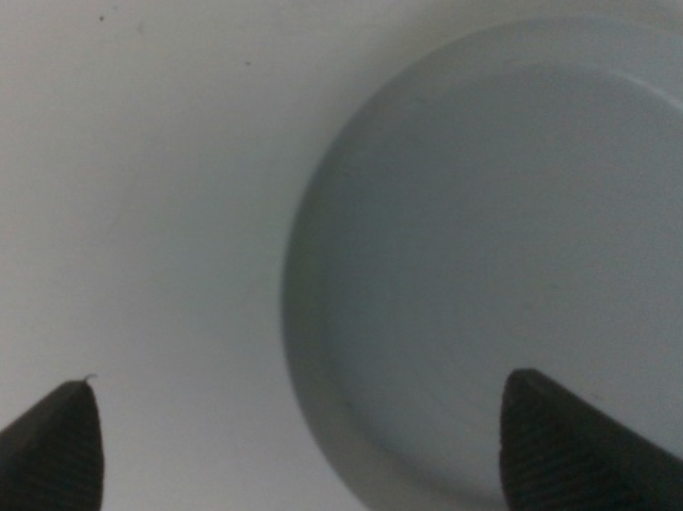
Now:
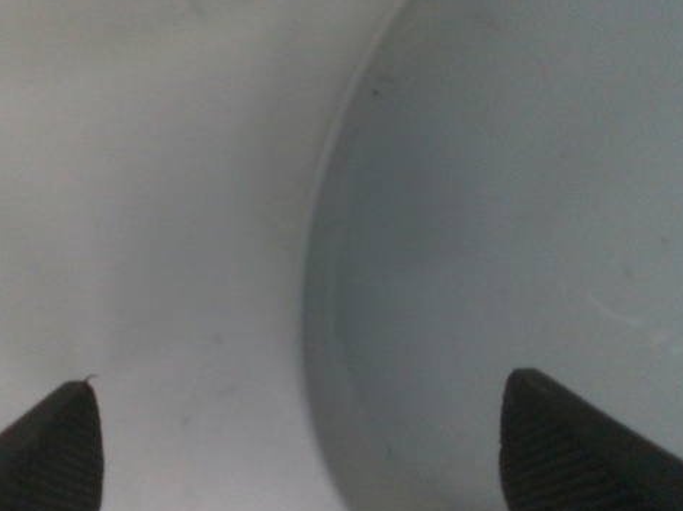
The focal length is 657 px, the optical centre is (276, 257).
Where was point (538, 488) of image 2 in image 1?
on the gripper
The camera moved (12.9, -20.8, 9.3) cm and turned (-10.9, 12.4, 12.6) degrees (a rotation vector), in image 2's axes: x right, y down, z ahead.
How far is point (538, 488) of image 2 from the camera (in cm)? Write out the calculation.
In image 1: it moves with the camera, so can't triangulate
Estimated depth ≈ 10.3 cm
